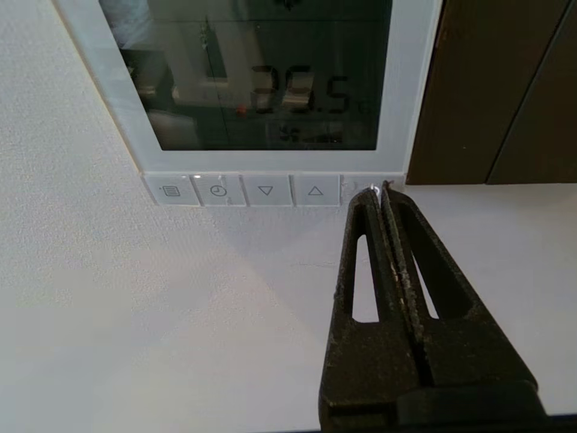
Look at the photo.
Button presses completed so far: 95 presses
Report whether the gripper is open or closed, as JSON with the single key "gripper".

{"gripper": "closed"}

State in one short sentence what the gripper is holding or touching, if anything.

The gripper holds nothing, but its fingertips are at the rightmost button of the wall control.

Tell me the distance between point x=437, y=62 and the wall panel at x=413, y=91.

The wall panel at x=413, y=91 lies at a distance from point x=437, y=62 of about 0.3 inches.

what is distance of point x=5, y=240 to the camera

The distance from the camera to point x=5, y=240 is 7.9 inches.

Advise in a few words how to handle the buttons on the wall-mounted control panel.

Press gently, one at a time.

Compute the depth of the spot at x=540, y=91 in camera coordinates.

Measured from the camera, the spot at x=540, y=91 is 3.7 inches away.

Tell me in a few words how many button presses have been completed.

95 presses

